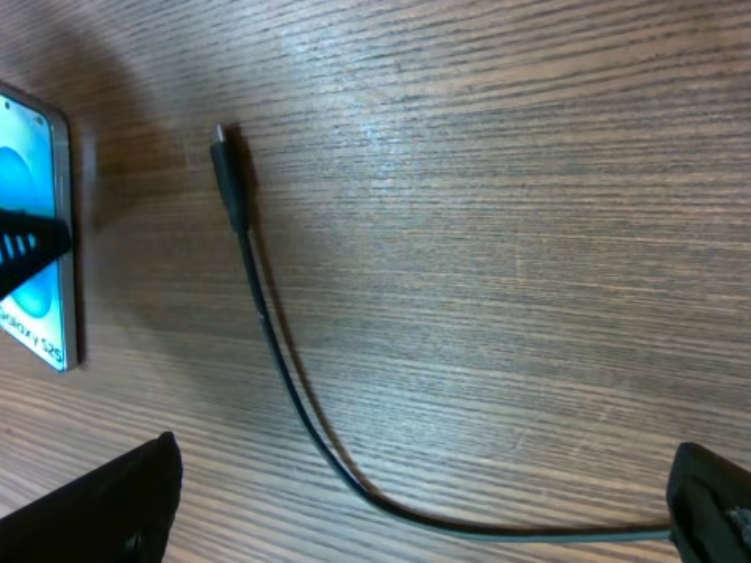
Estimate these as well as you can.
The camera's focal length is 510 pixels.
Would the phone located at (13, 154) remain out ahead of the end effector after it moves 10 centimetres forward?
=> yes
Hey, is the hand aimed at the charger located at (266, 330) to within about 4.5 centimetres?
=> no
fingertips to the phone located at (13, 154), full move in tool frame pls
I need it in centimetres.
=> 20.3 centimetres left / 2.5 centimetres up / 17.6 centimetres forward
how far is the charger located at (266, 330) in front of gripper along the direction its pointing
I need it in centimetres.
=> approximately 10.9 centimetres
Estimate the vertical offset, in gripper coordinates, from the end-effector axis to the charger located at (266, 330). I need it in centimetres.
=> 3.5 centimetres down
